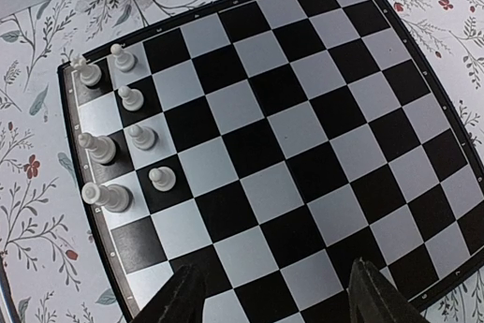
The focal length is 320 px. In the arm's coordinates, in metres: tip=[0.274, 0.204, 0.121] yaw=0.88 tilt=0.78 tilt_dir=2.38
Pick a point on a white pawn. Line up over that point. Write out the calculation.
White pawn: pixel (162, 176)
Where the gripper would land: (265, 252)
Offset right in the picture ≈ -0.062 m
Offset up in the picture ≈ 0.046 m
Picture right, in the arm's axes = (cos(yaw), sin(yaw)) = (cos(0.88), sin(0.88)) = (0.637, 0.771)
Picture up, in the arm's axes = (-sin(yaw), cos(yaw)) = (-0.771, 0.637)
Move = offset right × picture right + offset up × picture up = -0.062 × (0.637, 0.771) + 0.046 × (-0.771, 0.637) = (-0.075, -0.019) m
Target = tip + move = (0.274, 0.204) + (-0.075, -0.019) = (0.199, 0.185) m
Length of the move = √((-0.075)² + (-0.019)²) = 0.077 m
Lined up already (within 0.02 m)? 0.077 ≥ 0.02, so no
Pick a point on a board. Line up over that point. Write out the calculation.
Board: pixel (316, 146)
Where the gripper would land: (265, 252)
Offset right in the picture ≈ 0.035 m
Offset up in the picture ≈ 0.067 m
Picture right, in the arm's axes = (cos(yaw), sin(yaw)) = (cos(0.88), sin(0.88)) = (0.637, 0.771)
Picture up, in the arm's axes = (-sin(yaw), cos(yaw)) = (-0.771, 0.637)
Move = offset right × picture right + offset up × picture up = 0.035 × (0.637, 0.771) + 0.067 × (-0.771, 0.637) = (-0.029, 0.070) m
Target = tip + move = (0.274, 0.204) + (-0.029, 0.070) = (0.245, 0.274) m
Length of the move = √((-0.029)² + 0.070²) = 0.076 m
Lined up already (within 0.02 m)? 0.076 ≥ 0.02, so no
